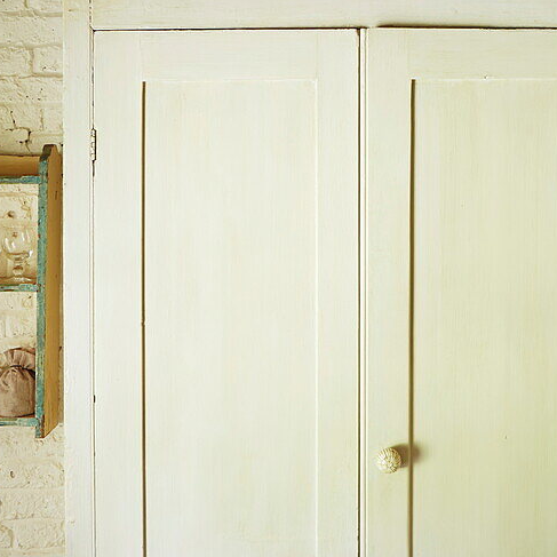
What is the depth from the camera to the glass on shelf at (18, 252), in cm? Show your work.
Opposite edges: (20, 228), (20, 282)
Real size parallel to the image plane ≈ 12.3 cm
Size in pixels = 282 - 228 = 54 px
Focal length ≈ 850 px
Distance = focal length × real size / size in pixels = 850 × 12.3 / 54 = 193.6 cm
